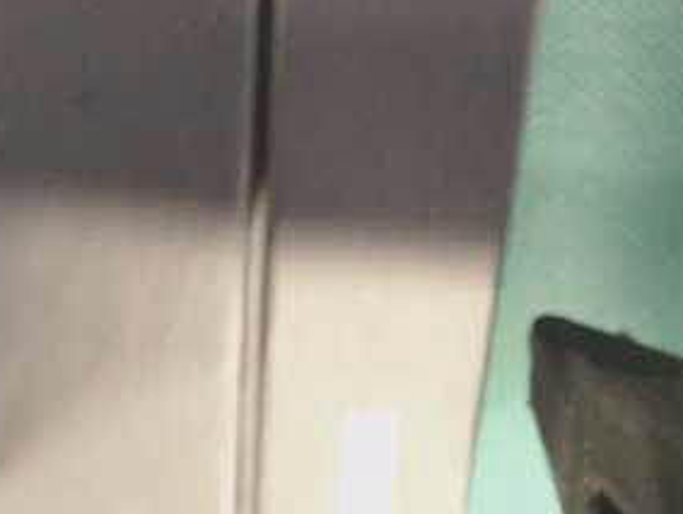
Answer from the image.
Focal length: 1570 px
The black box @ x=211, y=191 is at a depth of 4.7 in.
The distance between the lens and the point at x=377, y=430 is 5.2 in.
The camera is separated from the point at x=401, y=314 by 4.9 in.
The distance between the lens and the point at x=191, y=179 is 4.7 in.
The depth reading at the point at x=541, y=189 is 9.2 in.
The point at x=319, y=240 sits 4.8 in from the camera.
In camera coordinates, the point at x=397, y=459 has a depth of 5.2 in.
